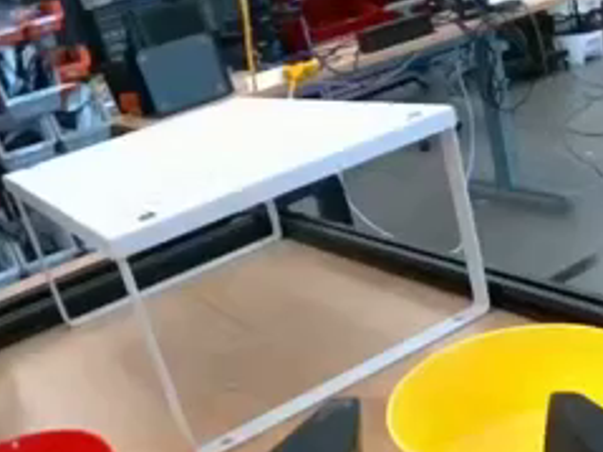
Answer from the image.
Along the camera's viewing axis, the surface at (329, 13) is 141 in out.
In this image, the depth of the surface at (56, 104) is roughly 89 in.
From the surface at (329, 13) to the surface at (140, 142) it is 120 in.
